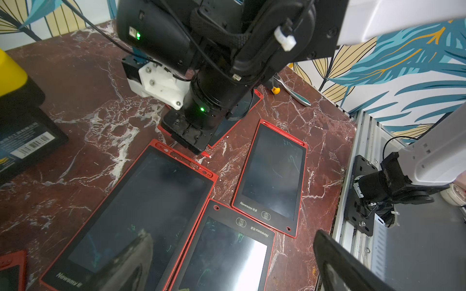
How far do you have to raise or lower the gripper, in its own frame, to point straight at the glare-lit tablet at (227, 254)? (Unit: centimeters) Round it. down 19
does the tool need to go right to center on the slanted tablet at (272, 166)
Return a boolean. True
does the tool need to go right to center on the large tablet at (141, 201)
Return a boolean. False
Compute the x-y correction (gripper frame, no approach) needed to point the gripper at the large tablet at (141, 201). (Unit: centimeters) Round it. left 15, down 11
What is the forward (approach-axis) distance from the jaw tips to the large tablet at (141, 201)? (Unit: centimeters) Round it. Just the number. 14
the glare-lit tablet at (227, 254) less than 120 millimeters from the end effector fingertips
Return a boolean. False
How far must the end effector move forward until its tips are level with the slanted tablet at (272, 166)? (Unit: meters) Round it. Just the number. 0.25
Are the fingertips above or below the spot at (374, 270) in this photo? Above
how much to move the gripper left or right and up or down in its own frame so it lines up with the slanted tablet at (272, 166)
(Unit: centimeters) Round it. right 9, down 12
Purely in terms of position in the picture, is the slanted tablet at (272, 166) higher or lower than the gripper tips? Higher
